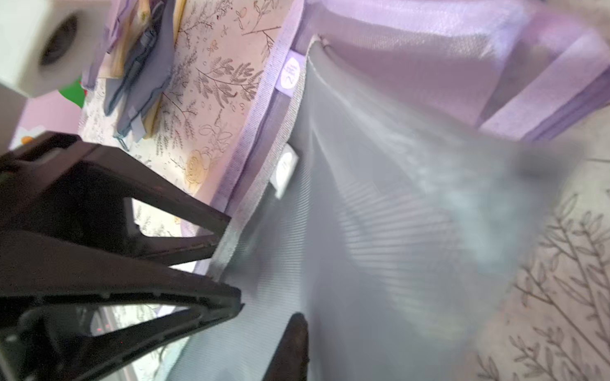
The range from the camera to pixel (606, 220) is 7.4 cm.
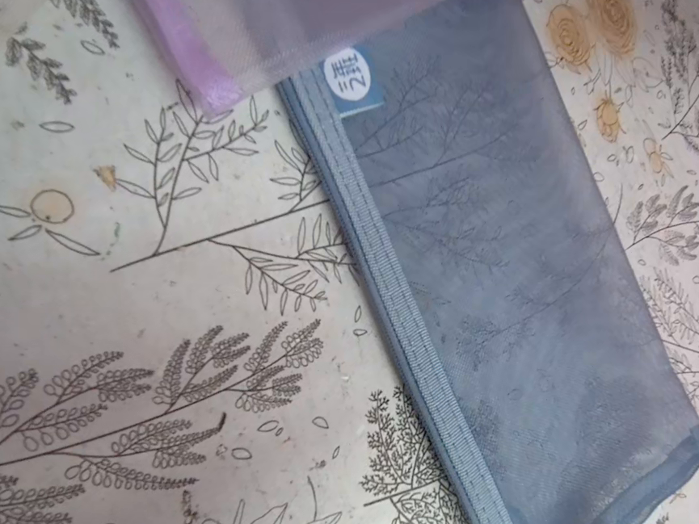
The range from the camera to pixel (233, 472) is 14.4 cm.
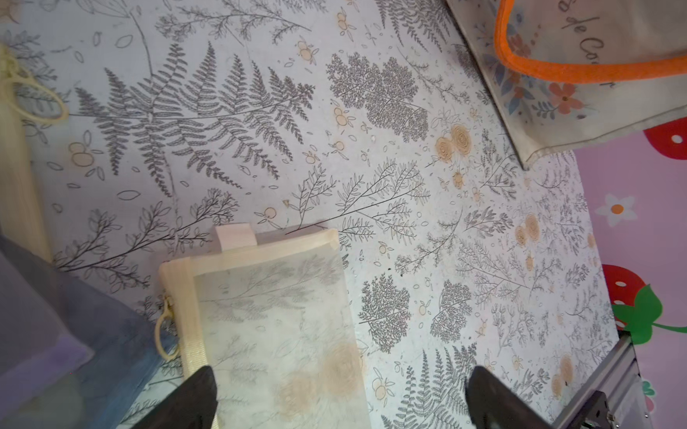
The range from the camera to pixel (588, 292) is 44.4 cm.
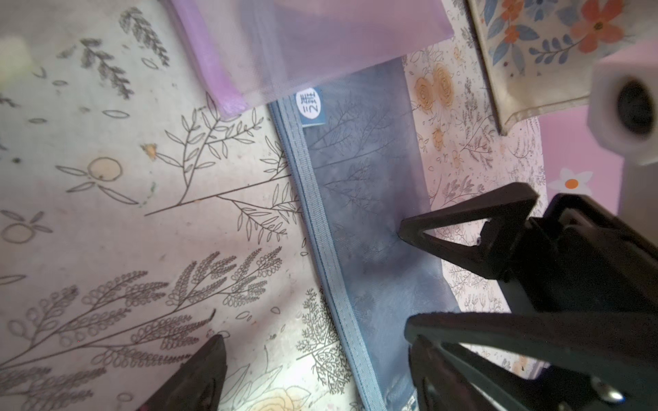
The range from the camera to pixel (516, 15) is 25.0 cm.
